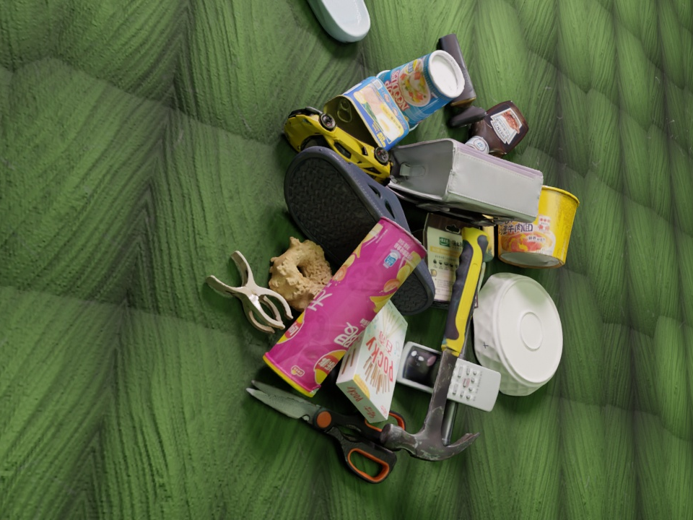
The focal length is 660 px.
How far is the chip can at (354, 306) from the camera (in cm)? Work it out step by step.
Edges: (409, 232), (284, 380)
Physical size across the line of sight ~ 22.1 cm
Size in pixels = sqrt((409 - 284)**2 + (380 - 232)**2) = 194 px
Depth = focal length * physical size / size in pixels = 660 * 22.1 / 194 = 75.2 cm
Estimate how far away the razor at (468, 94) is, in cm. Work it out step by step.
Edges: (439, 38), (472, 124)
Physical size across the line of sight ~ 15.2 cm
Size in pixels = sqrt((472 - 439)**2 + (124 - 38)**2) = 92 px
Depth = focal length * physical size / size in pixels = 660 * 15.2 / 92 = 109.0 cm
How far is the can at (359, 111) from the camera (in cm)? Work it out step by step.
Edges: (348, 89), (389, 150)
Physical size across the line of sight ~ 10.1 cm
Size in pixels = sqrt((389 - 348)**2 + (150 - 89)**2) = 73 px
Depth = focal length * physical size / size in pixels = 660 * 10.1 / 73 = 91.3 cm
